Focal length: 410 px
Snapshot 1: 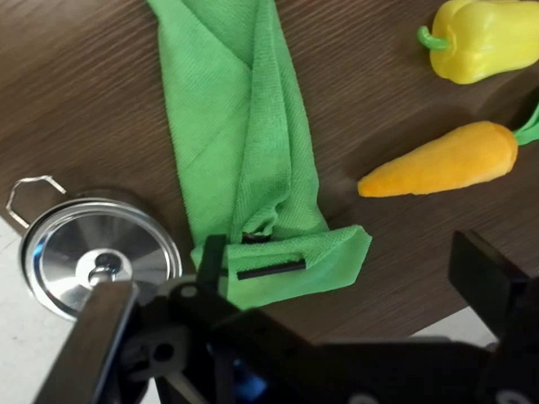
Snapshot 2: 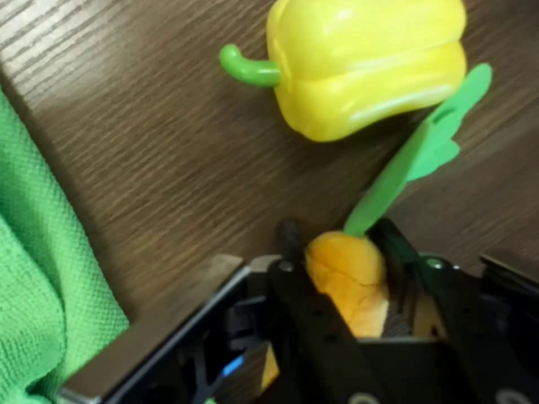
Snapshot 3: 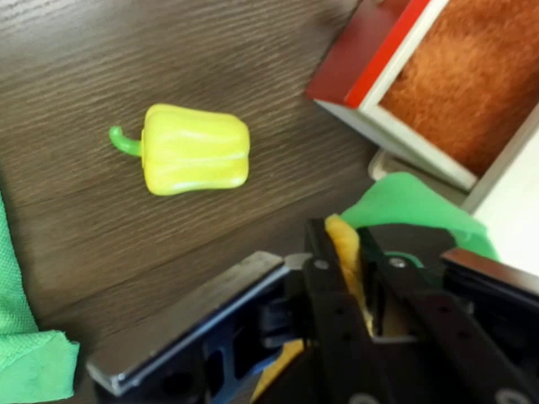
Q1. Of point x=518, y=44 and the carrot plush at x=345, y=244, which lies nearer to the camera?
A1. carrot plush at x=345, y=244

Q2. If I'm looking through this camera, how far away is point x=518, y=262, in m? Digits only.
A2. 0.232

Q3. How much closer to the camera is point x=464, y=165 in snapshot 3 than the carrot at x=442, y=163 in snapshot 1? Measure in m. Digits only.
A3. 0.058

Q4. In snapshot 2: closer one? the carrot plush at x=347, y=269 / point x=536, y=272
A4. point x=536, y=272

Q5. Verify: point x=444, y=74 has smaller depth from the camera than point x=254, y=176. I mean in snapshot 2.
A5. yes

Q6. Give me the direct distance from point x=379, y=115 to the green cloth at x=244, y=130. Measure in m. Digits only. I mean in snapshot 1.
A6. 0.098

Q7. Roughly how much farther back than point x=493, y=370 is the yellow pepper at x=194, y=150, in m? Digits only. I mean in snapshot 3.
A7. 0.144

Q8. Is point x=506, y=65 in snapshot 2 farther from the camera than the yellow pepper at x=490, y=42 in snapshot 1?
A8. no

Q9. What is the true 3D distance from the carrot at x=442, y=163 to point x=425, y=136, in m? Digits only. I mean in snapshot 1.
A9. 0.028

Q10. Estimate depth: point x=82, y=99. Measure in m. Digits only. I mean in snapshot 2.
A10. 0.160

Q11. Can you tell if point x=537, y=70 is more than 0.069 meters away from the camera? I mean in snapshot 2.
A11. yes

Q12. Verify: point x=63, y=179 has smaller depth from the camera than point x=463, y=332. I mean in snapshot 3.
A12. no

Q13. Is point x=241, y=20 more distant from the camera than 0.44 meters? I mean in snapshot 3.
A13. no

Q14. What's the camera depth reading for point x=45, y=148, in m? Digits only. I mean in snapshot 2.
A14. 0.163

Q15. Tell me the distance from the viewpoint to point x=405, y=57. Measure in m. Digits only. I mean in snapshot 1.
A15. 0.278

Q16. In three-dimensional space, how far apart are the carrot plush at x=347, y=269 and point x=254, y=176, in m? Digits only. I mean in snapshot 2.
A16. 0.058

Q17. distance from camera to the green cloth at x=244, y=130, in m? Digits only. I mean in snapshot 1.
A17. 0.277

